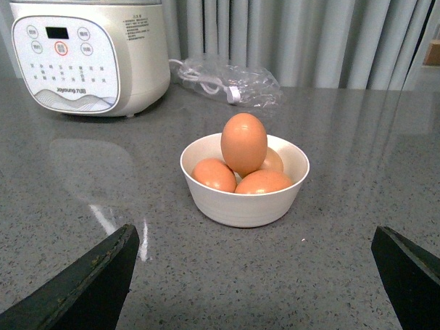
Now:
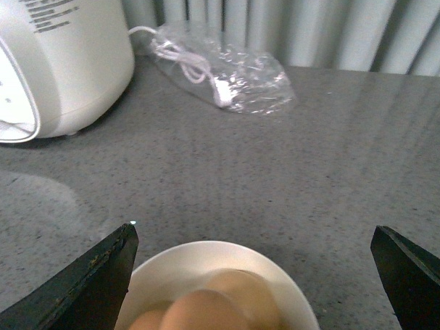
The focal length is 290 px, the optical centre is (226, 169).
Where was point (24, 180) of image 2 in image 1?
[104, 136]
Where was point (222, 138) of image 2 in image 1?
hidden
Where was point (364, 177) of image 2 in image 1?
[335, 133]
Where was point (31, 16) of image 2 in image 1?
[127, 30]
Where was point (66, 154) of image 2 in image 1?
[129, 125]
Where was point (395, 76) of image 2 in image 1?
[357, 90]
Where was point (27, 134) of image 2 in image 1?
[109, 105]
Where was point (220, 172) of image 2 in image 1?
hidden
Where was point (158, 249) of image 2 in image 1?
hidden
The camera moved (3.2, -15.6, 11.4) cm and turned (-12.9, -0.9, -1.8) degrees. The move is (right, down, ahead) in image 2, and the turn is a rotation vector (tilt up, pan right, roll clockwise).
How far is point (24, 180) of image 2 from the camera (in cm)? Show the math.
Same point in image 1: (104, 136)
Lens distortion: small
Without the rotation = (104, 136) rotated by (12.9, 0.9, 1.8) degrees = (105, 63)
Shift in y = 63 - 180 = -117 px
Pixels from centre = 63 - 169 = -106 px
Depth = (focal length × move down - pixels from centre × move ahead) / shift = (290 × (-15.6) - (-106) × 11.4) / (-117) = (-4524 - (-1208.4)) / (-117) = -3315.6 / (-117) = 28.3 cm
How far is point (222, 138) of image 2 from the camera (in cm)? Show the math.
Same point in image 1: hidden, so can't triangulate
Depth ≈ 34.2 cm
